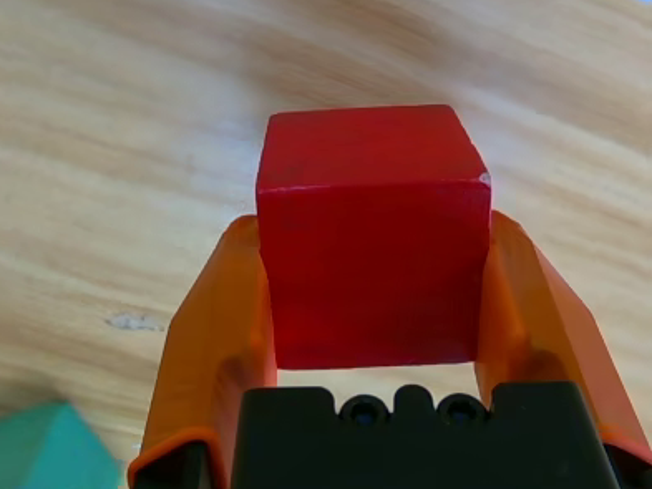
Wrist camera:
The camera is separated from the point at (12, 468) by 20.1 centimeters.
As the crow flies, the point at (151, 320) to the point at (257, 297) is 10.5 centimeters.
Between the point at (12, 468) and the point at (206, 335), the distance is 13.5 centimeters.
